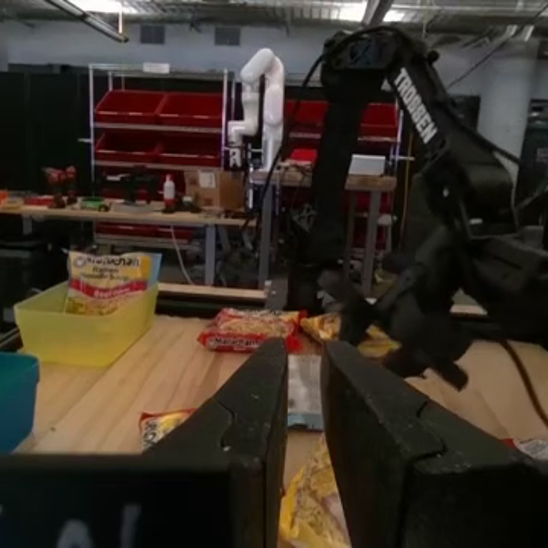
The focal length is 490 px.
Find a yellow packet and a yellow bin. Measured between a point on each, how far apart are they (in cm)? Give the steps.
Yellow packet: at (113, 279), depth: about 65.2 cm
Yellow bin: at (75, 340), depth: about 60.1 cm
Offset across the image: about 8.1 cm
Depth offset = 65.2 - 60.1 = 5.1 cm
Distance = sqrt(offset across the image^2 + depth offset^2) = sqrt(8.1^2 + 5.1^2) = 9.6 cm
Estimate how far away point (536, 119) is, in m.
4.77
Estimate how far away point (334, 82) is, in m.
0.61
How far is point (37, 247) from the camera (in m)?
3.02
